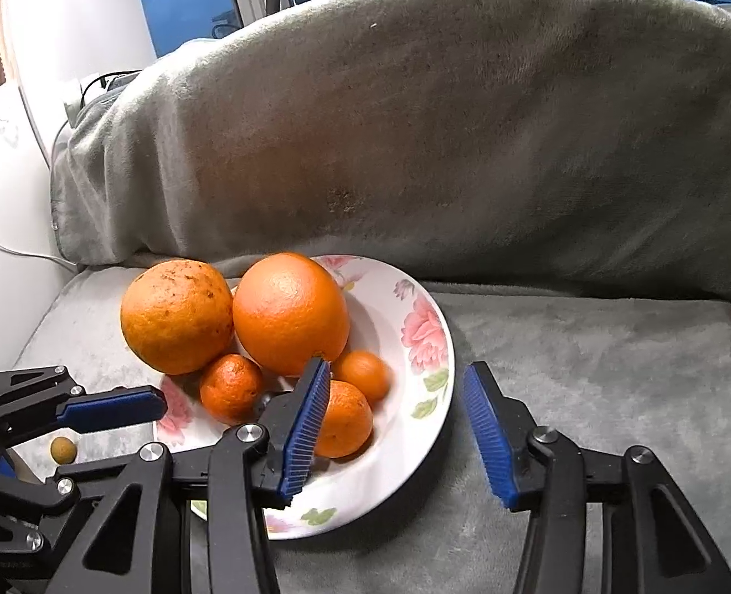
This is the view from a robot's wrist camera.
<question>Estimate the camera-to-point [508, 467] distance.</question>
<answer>7.0 centimetres</answer>
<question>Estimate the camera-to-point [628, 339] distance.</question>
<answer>15.1 centimetres</answer>
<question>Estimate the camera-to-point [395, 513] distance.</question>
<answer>13.1 centimetres</answer>
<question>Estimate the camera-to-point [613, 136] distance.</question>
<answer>11.8 centimetres</answer>
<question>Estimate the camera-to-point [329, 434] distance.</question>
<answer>13.9 centimetres</answer>
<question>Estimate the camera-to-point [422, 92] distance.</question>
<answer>14.4 centimetres</answer>
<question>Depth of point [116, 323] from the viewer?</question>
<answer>29.5 centimetres</answer>
